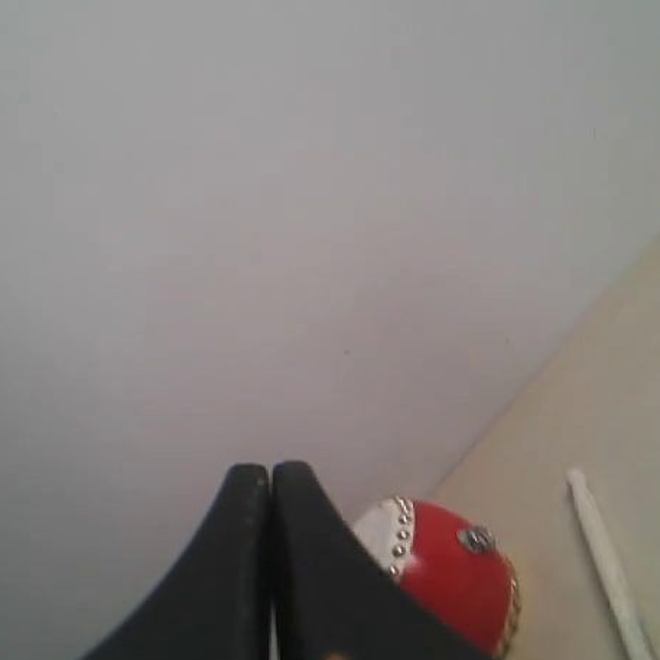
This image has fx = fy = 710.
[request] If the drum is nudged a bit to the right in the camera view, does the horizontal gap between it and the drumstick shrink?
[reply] Yes
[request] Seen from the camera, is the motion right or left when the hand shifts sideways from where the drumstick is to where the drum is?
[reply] Left
